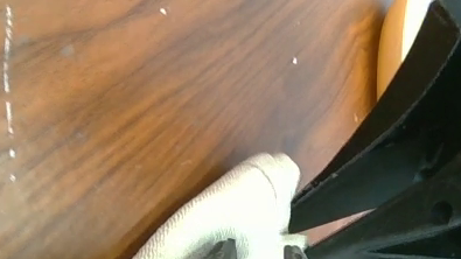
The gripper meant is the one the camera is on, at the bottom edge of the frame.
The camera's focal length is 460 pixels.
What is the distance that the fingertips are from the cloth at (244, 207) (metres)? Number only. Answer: 0.021
